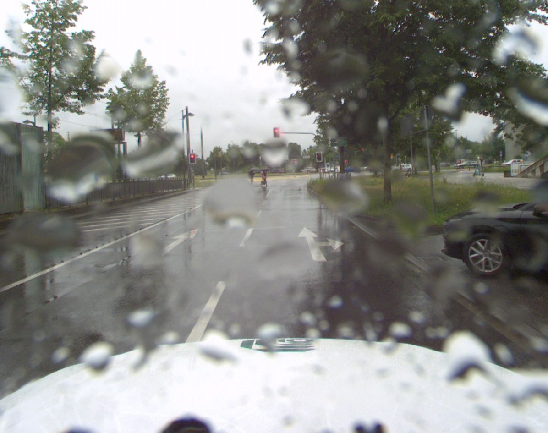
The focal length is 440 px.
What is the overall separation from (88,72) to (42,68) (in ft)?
4.94

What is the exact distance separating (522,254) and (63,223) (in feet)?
41.6

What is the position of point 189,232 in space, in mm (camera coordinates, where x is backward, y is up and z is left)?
(-11639, -365, 2200)

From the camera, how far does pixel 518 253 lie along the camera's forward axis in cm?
586

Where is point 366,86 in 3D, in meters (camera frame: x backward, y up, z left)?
(-13.01, 3.87, -2.76)

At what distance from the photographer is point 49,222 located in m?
13.3

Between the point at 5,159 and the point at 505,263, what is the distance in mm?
12521

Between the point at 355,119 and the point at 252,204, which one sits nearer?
the point at 355,119

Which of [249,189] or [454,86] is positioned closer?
[454,86]

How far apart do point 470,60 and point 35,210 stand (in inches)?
546

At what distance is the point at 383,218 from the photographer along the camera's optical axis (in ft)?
42.4

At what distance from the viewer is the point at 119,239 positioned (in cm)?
1050

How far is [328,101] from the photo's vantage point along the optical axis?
21.6m

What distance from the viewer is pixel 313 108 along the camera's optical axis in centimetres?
2492

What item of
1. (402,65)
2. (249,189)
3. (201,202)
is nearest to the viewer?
(402,65)

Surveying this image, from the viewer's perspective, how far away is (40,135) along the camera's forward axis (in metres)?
14.0

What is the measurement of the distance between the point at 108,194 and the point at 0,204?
7.43 meters

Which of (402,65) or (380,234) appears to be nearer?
(380,234)

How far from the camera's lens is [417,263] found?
281 inches

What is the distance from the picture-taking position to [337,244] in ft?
30.4

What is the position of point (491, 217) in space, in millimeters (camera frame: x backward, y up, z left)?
(-6072, 0, -2937)

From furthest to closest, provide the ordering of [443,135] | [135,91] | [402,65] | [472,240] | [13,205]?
[443,135] > [135,91] > [402,65] > [13,205] > [472,240]

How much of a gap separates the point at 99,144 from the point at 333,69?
43.3ft
